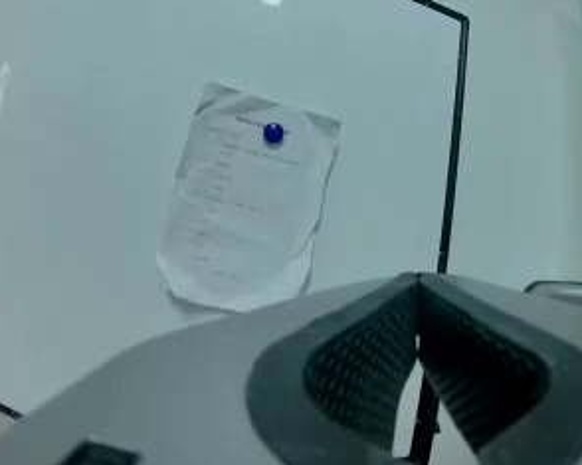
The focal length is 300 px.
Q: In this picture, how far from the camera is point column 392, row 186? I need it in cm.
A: 45.5 centimeters
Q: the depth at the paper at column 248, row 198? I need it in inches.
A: 17.3 inches
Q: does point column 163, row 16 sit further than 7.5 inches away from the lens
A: yes
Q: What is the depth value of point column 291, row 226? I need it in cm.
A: 44.8 centimeters
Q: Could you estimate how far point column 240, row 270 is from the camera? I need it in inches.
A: 17.8 inches
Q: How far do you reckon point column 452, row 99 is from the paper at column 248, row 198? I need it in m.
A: 0.384 meters
